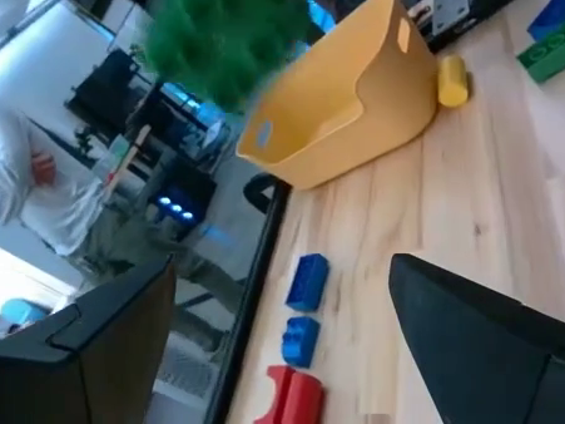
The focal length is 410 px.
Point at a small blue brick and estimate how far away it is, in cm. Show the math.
Location: (300, 338)
Endpoints: (284, 337), (314, 345)
Span in the image = √((314 - 284)² + (345 - 337)²) = 31 px
Real span ≈ 3.4 cm
Distance = focal length · real span / span in the image = 410 · 3.4 / 31 = 45.0 cm
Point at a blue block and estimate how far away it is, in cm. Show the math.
Location: (305, 294)
Endpoints: (299, 311), (317, 254)
Span in the image = √((317 - 299)² + (311 - 254)²) = 60 px
Real span ≈ 6.9 cm
Distance = focal length · real span / span in the image = 410 · 6.9 / 60 = 47.1 cm
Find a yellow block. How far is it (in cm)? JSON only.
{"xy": [452, 77], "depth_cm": 45.4}
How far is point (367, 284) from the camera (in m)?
0.415
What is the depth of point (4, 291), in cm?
353.3
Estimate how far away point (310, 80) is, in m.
0.645
